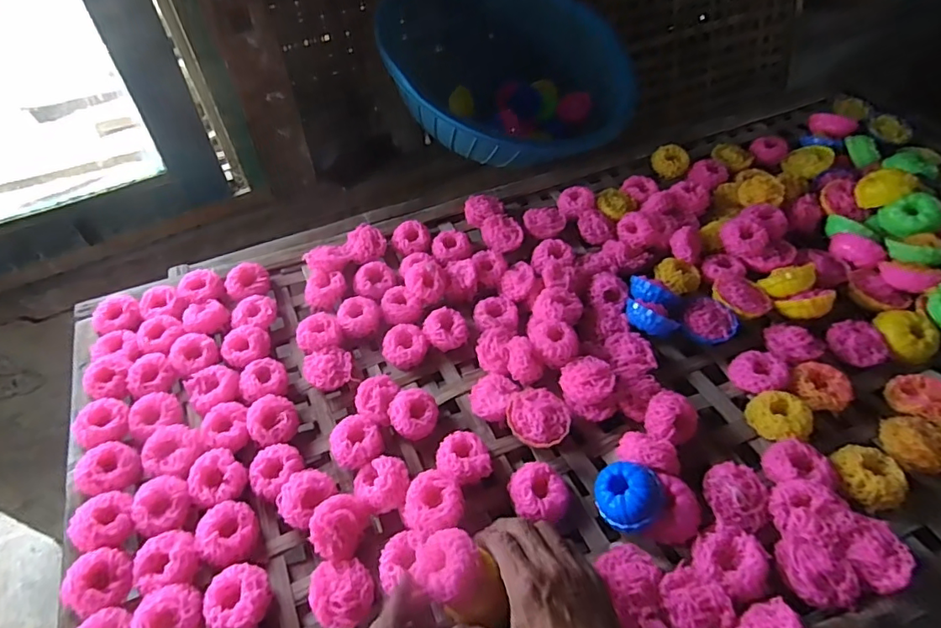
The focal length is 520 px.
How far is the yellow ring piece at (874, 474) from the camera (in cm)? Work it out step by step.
Edge pixels: (841, 447), (900, 506)
True size ≈ 7.4 cm
Apparent size = √((900 − 841)² + (506 − 447)²) = 83 px
Depth = focal length × true size / apparent size = 520 × 7.4 / 83 = 46.4 cm
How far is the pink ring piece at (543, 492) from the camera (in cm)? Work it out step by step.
Edge pixels: (508, 492), (570, 492)
True size ≈ 5.9 cm
Apparent size = 570 − 508 = 62 px
Depth = focal length × true size / apparent size = 520 × 5.9 / 62 = 49.5 cm
